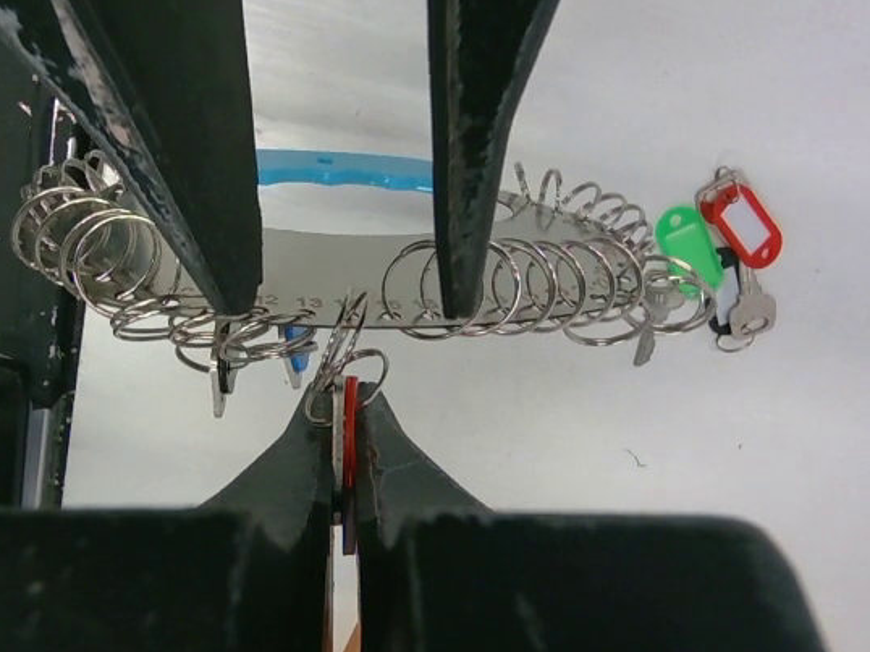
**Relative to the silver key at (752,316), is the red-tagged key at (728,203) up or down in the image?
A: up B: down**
A

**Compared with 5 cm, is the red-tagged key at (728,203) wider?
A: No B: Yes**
A

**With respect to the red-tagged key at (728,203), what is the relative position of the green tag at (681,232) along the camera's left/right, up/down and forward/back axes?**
1.7 cm left; 1.2 cm down; 1.0 cm forward.

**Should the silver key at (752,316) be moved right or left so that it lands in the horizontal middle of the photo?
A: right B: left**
B

